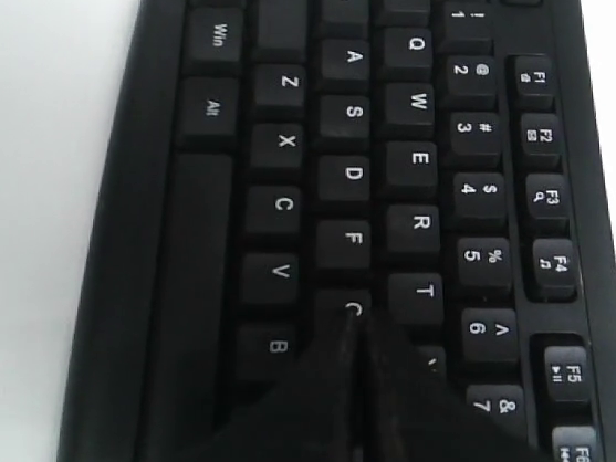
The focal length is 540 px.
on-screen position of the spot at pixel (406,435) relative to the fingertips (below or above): below
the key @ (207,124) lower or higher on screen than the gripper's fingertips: higher
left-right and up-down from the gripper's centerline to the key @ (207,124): 0.042 metres left, 0.046 metres up
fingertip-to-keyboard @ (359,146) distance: 0.066 metres
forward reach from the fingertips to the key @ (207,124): 0.054 metres
